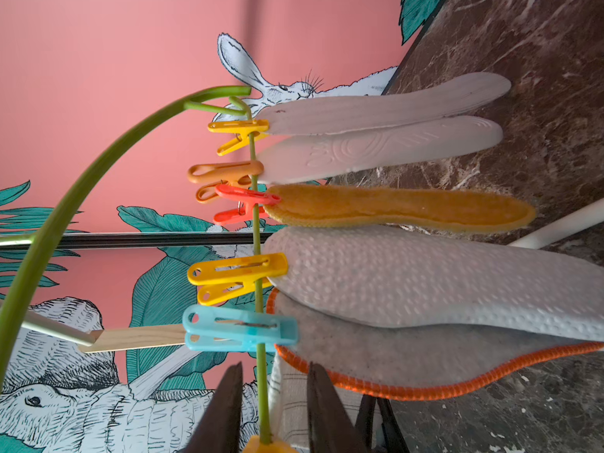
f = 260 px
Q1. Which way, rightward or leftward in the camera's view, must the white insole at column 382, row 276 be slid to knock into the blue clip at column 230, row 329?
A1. Leftward.

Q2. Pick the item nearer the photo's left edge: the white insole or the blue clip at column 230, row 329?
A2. The blue clip.

